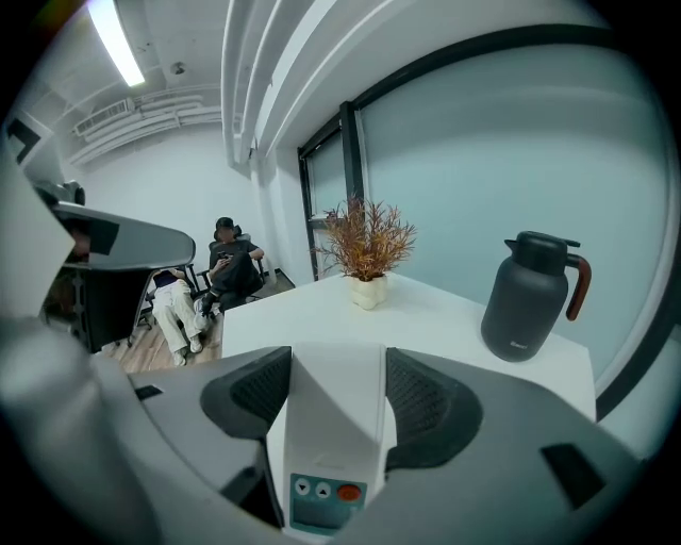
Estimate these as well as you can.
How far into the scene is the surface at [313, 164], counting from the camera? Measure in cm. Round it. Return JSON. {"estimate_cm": 160}
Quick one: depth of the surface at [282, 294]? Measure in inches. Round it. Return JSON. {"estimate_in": 21}
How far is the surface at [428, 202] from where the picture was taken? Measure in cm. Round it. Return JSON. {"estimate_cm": 74}
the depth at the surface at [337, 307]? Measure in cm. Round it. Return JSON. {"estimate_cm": 44}
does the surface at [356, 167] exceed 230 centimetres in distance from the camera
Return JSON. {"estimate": false}
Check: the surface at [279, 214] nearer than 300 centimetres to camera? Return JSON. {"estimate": true}
